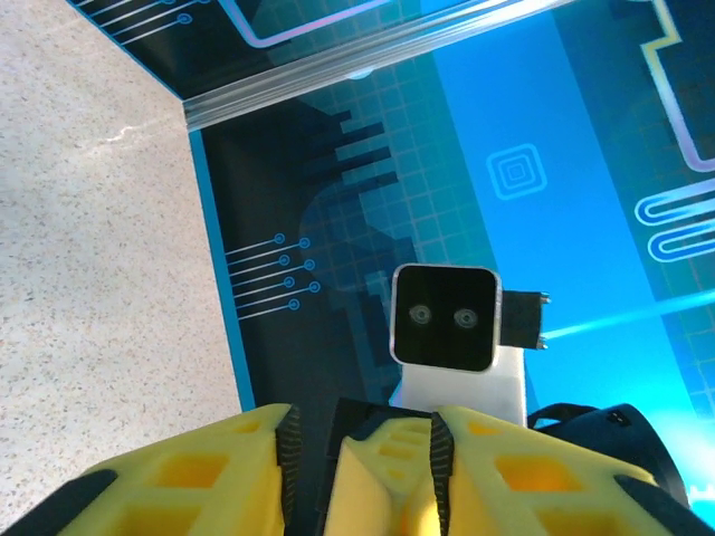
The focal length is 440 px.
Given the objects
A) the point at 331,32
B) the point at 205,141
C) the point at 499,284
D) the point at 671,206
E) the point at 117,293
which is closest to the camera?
the point at 499,284

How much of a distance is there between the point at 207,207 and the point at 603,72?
64.8cm

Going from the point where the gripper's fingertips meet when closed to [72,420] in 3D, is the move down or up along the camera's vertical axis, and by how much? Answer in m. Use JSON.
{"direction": "down", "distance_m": 0.087}

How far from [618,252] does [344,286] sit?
1.307 feet

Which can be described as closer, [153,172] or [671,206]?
[153,172]

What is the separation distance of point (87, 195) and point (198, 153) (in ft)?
1.097

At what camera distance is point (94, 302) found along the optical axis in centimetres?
39.9

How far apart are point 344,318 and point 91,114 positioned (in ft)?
1.379

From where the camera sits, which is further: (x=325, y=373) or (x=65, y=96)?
(x=325, y=373)

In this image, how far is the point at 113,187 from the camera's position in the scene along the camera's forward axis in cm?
47.1

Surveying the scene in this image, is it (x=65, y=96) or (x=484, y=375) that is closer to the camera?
(x=484, y=375)

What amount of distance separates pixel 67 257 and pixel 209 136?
44.1 cm

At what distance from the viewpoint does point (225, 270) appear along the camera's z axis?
0.714m

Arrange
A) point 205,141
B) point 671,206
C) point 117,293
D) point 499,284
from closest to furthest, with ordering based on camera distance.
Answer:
1. point 499,284
2. point 117,293
3. point 671,206
4. point 205,141

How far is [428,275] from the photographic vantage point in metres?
0.176

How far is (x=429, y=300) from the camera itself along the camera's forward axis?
17.6cm

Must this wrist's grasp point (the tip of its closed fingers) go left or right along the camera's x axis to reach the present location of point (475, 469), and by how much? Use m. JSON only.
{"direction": "right", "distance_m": 0.017}

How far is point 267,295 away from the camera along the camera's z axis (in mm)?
705

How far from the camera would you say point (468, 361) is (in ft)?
0.559

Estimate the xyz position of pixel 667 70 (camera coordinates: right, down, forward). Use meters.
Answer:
(0.451, -0.286, 0.625)

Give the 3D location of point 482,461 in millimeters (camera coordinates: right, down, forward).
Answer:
(19, 30, 66)

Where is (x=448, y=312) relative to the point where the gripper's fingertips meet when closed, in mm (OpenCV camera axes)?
(35, -16, 80)

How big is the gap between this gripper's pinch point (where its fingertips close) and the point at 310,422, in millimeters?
613

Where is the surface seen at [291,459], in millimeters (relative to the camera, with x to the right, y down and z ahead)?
(-14, 42, 94)

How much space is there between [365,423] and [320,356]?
0.545 meters

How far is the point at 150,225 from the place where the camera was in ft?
1.707

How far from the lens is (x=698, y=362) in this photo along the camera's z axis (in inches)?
22.52
